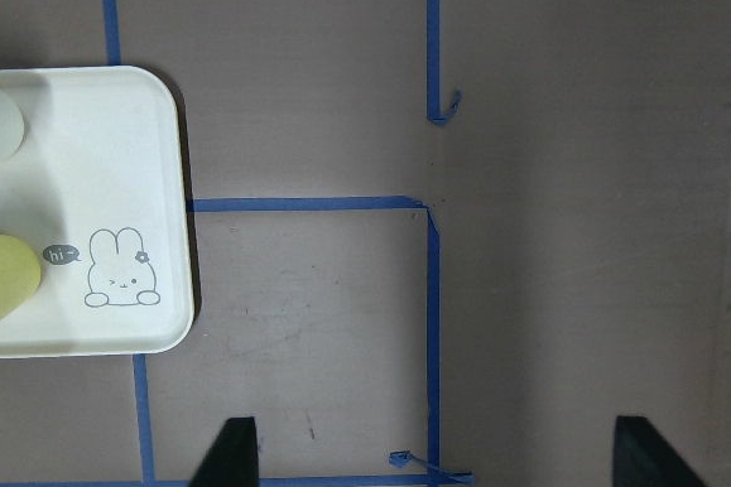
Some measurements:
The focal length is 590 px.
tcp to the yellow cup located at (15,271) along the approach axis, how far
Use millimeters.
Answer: Approx. 262 mm.
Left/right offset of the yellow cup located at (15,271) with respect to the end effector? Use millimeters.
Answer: Maybe 290 mm left.
